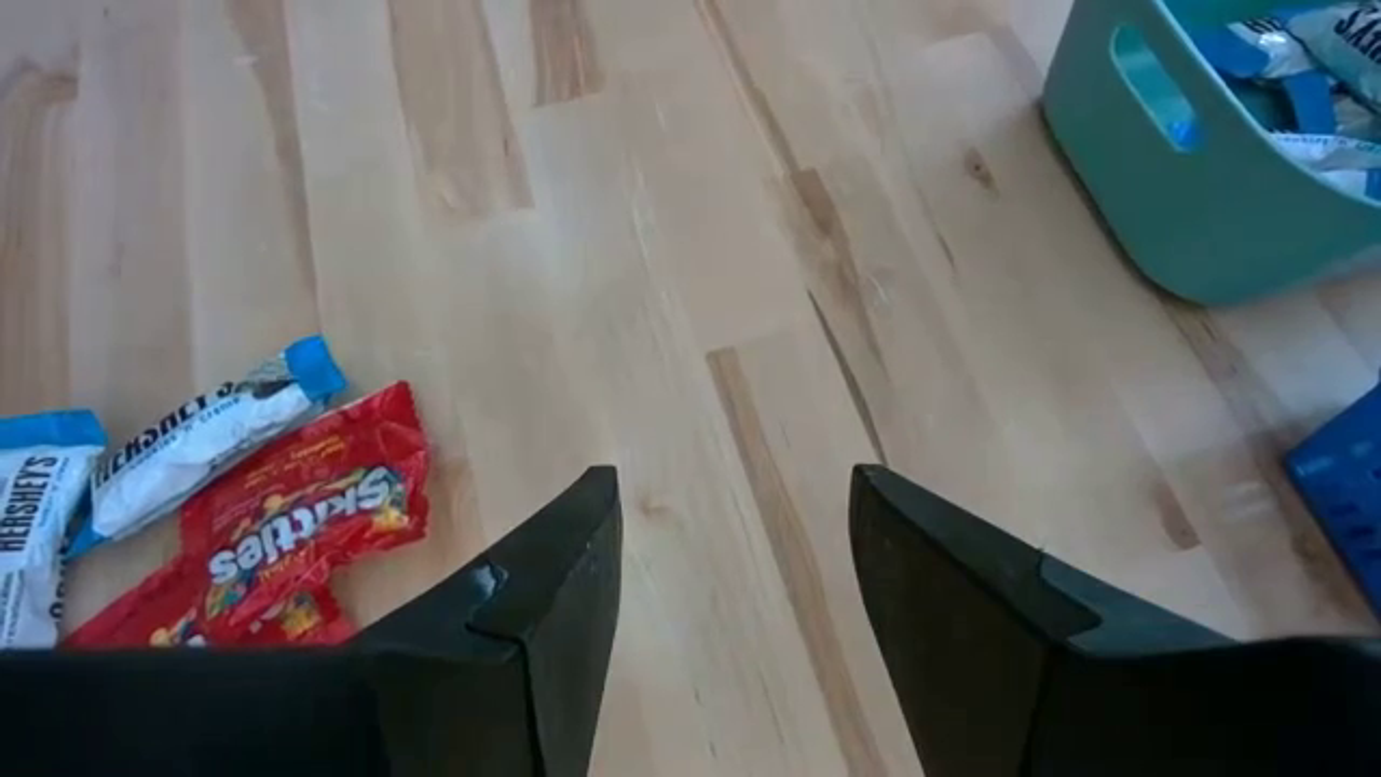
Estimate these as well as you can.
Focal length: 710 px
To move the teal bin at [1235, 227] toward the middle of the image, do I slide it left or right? left
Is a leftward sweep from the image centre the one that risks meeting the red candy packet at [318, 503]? yes
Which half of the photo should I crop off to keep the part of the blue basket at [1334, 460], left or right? left
